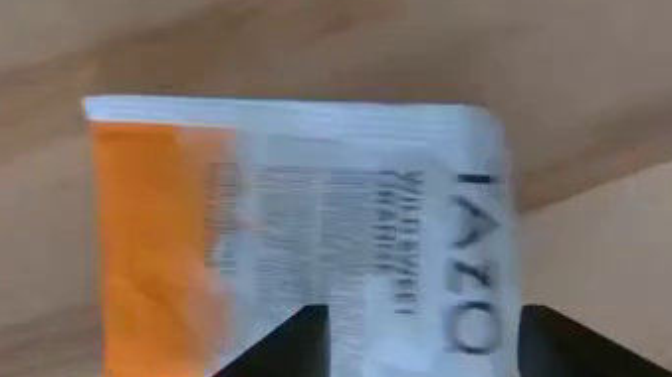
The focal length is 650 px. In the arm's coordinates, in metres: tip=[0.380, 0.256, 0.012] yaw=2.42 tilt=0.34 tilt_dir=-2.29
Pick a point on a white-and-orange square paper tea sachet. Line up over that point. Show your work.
White-and-orange square paper tea sachet: at (304, 276)
Spot straight below the gripper: (431, 317)
Gap right in the image ≈ -0.024 m
Gap up in the image ≈ 0.007 m
Image right, in the arm's axes = (cos(yaw), sin(yaw)) = (cos(2.42), sin(2.42)) = (-0.751, 0.661)
Image up, in the arm's axes = (-sin(yaw), cos(yaw)) = (-0.661, -0.751)
Move = gap right * image right + gap up * image up = -0.024 * (-0.751, 0.661) + 0.007 * (-0.661, -0.751) = (0.013, -0.021) m
Target = tip + move = (0.380, 0.256) + (0.013, -0.021) = (0.393, 0.235) m
Distance to move = sqrt(0.013^2 + (-0.021)^2) = 0.025 m
Lined up before the move (within 0.02 m)? 0.025 >= 0.02, so no
